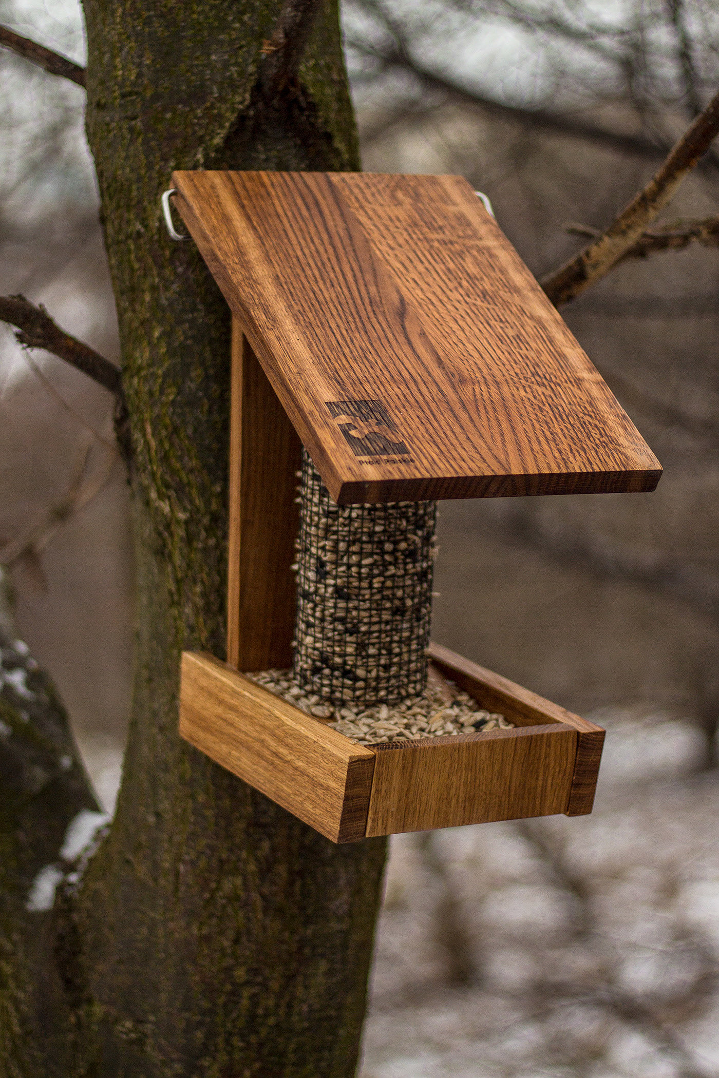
From where this photo was taken, how far away is the black mesh netting? No need to be exact. Answer in a sentence.
Answer: From the viewpoint of this photo, the black mesh netting is 851 millimetres away.
Could you check if the spot at pixel x=479, y=311 is closer to the camera than 1000 millimetres? True or false?
Answer: true
If I'm looking through this camera, how far away is the wooden vertical support? No need to be exact. Answer in a sentence.
Answer: The camera sees the wooden vertical support at a depth of 888 millimetres.
am i right that the spot at pixel x=514, y=426 is further from camera than the spot at pixel x=288, y=97
True or false?
Answer: false
please estimate depth for the spot at pixel x=231, y=217
No need to be exact. Answer in a sentence.
Answer: Looking through the camera, the spot at pixel x=231, y=217 is about 812 millimetres away.
Please compute the straight-line distance between the black mesh netting at x=362, y=595 and the wooden vertical support at x=260, y=519. No need to be exact. Reply in plain English.
Answer: Straight-line distance, the black mesh netting at x=362, y=595 to the wooden vertical support at x=260, y=519: 84 millimetres.
I'd like to know the distance between the spot at pixel x=479, y=311 and the spot at pixel x=514, y=426. No need to be exact. Answer in a sentence.
Answer: Going straight from the spot at pixel x=479, y=311 to the spot at pixel x=514, y=426 covers 97 millimetres.
